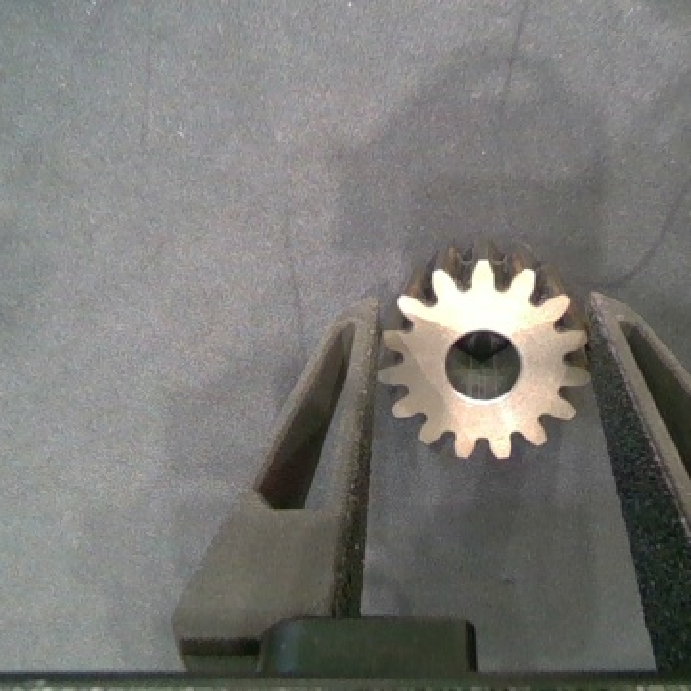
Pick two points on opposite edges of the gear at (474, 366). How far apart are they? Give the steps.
Real span ≈ 3.6 cm
Edges: (426, 415), (553, 287)
Span in pixels = √((553 - 426)² + (415 - 287)²) = 180 px
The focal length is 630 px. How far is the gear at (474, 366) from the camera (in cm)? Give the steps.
Depth = focal length × real span / span in pixels = 630 × 3.6 / 180 = 12.6 cm
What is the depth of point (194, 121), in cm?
14.0
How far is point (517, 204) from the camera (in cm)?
13.8
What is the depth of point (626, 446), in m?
0.097
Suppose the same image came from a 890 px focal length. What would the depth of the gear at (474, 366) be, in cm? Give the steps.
Depth = focal length × real span / span in pixels = 890 × 3.6 / 180 = 17.8 cm
